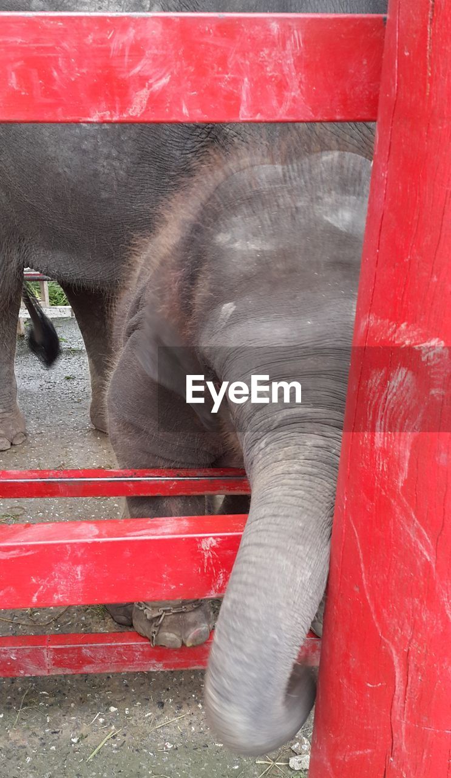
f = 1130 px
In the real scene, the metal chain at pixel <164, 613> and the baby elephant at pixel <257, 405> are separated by 0.81 metres, point to point.
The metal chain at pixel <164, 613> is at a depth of 2.36 metres.
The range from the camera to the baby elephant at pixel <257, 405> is 1.71 metres.
